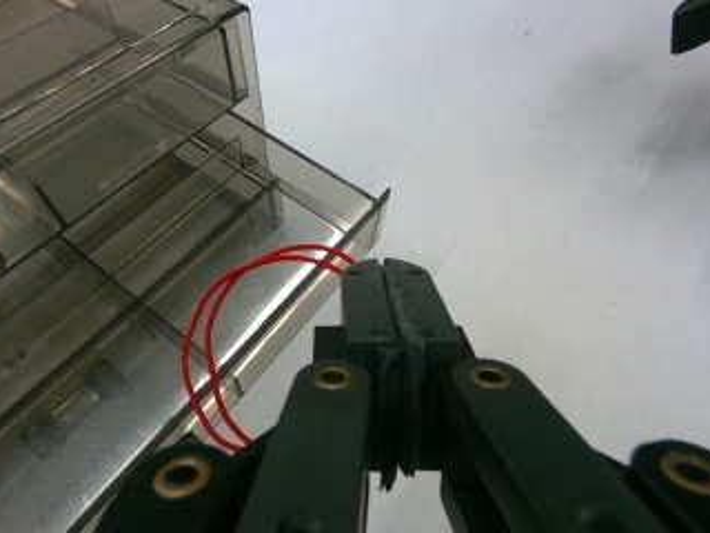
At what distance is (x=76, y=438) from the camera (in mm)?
175

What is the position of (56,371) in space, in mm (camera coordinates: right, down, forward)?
(-107, 38, 169)

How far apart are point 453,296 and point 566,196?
0.093m

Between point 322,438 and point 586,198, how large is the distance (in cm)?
24.5

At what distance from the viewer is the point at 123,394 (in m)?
0.186

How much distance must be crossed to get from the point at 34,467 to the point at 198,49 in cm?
15.5

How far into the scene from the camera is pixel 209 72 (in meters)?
0.155

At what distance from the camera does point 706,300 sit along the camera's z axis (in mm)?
226

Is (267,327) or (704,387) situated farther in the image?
(704,387)

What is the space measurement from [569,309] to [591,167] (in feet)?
0.328

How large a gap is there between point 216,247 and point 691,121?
29.5 centimetres

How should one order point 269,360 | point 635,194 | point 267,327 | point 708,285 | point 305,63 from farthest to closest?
point 305,63, point 635,194, point 708,285, point 269,360, point 267,327

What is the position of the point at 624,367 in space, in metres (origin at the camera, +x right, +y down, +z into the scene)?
(0.114, 0.043, 0.206)

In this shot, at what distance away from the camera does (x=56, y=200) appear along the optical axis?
132mm

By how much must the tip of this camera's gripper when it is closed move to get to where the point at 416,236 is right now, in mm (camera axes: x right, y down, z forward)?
(24, -23, 130)

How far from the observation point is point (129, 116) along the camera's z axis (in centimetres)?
13.8

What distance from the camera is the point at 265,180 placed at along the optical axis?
201 millimetres

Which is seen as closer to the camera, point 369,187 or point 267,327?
point 267,327

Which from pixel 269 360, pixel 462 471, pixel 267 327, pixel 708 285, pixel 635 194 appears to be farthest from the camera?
pixel 635 194

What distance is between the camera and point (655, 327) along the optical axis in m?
0.217

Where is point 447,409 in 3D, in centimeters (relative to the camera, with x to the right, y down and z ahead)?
(1.4, 2.2, 7.3)

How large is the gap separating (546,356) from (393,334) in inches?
5.80

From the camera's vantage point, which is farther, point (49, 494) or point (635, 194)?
point (635, 194)

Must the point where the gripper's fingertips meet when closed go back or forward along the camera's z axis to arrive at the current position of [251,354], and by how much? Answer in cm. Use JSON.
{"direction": "forward", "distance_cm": 2.3}

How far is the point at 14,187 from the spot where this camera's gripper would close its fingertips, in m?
0.097

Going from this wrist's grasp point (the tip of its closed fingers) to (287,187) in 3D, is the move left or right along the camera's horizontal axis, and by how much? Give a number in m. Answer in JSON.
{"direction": "left", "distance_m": 0.034}

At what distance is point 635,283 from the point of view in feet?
0.756
